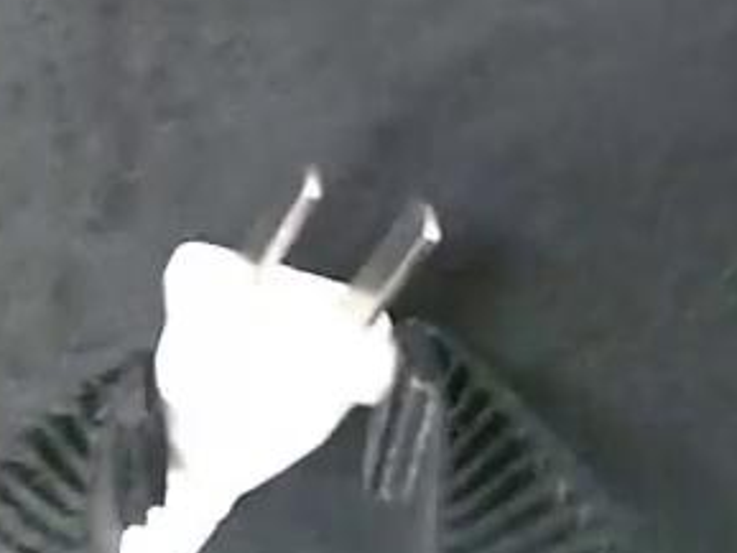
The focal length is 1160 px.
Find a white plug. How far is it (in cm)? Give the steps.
Position in the image: (261, 342)
Opposite edges: (164, 309), (295, 462)
Apparent span = sqrt((295 - 164)**2 + (462 - 309)**2) = 201 px
Real span ~ 2.0 cm
Depth = focal length * real span / apparent span = 1160 * 2.0 / 201 = 11.5 cm
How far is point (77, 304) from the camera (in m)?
0.129
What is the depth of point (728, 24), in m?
0.116
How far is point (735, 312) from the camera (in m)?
0.120
